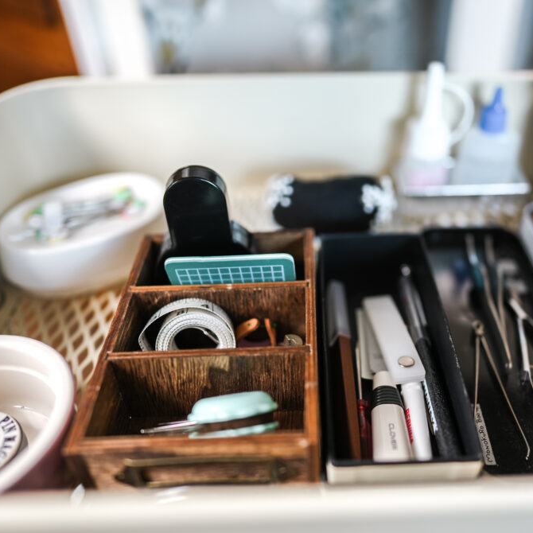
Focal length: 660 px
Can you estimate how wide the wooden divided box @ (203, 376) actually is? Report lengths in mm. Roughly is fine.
120 mm

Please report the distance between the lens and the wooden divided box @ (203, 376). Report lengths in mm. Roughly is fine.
322 mm

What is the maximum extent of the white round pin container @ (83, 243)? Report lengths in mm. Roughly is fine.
107 mm

